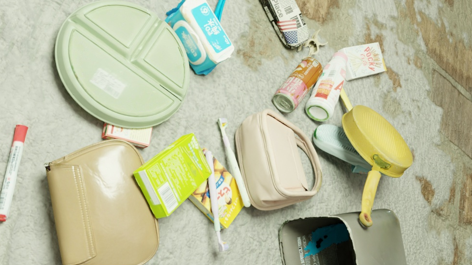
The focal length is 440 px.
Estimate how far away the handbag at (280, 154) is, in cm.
94.9
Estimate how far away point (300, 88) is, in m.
0.994
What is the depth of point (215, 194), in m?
0.817
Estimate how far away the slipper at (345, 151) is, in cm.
109.3
